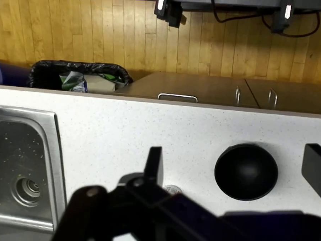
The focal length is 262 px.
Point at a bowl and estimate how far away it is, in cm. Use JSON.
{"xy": [245, 172], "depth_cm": 55.0}
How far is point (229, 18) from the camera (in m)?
1.25
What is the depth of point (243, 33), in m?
1.28
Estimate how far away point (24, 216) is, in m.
0.87
